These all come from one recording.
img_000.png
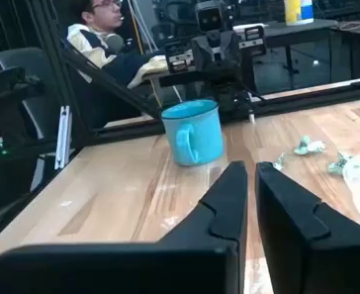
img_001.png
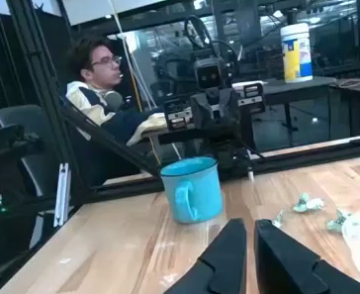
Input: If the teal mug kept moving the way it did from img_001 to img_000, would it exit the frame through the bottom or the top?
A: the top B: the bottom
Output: A
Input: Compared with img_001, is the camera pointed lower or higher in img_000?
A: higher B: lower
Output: B
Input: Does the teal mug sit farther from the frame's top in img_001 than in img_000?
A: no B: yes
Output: B
